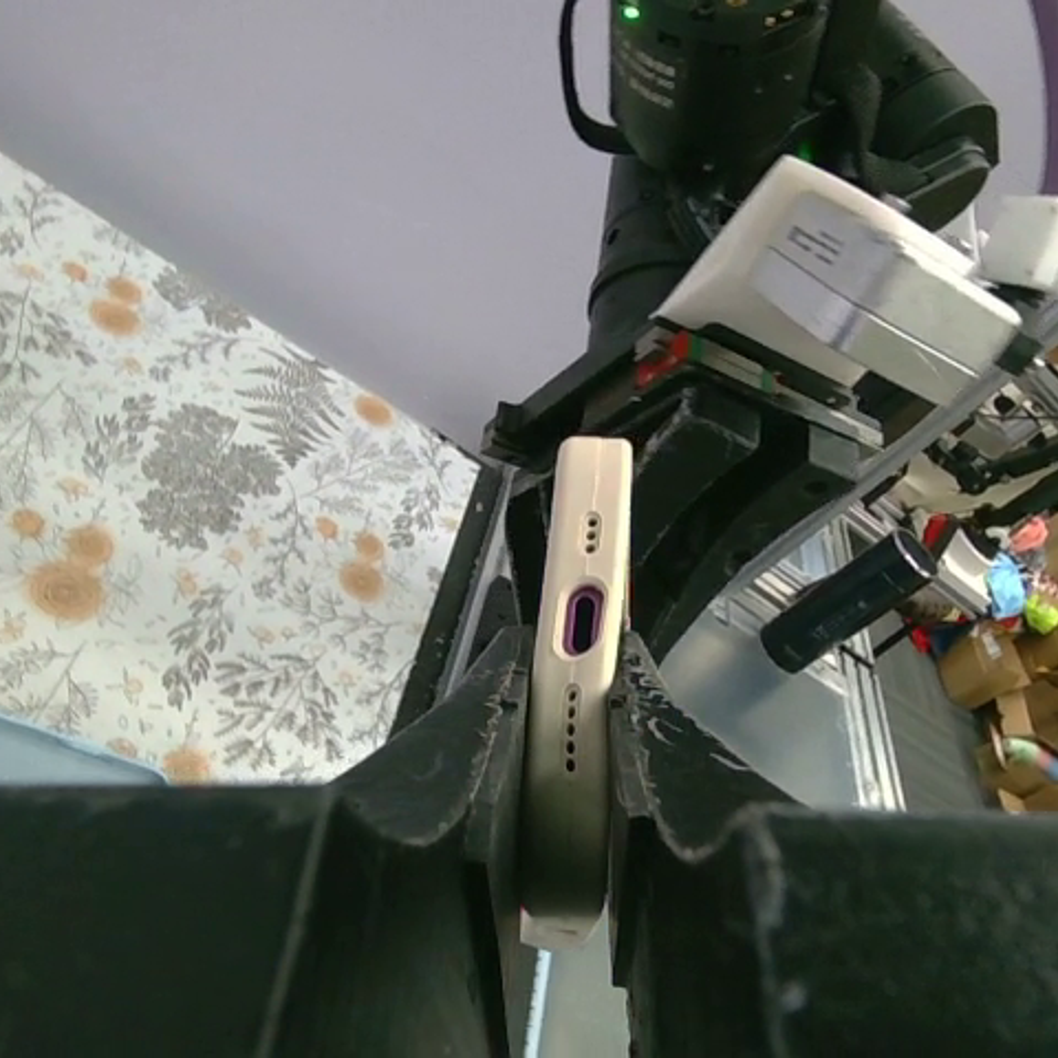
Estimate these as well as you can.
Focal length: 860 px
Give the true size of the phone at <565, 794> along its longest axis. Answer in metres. Roughly 0.073 m at its longest.
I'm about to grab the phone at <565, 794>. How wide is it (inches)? Something like 0.4 in.
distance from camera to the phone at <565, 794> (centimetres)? Depth: 10.9 cm.
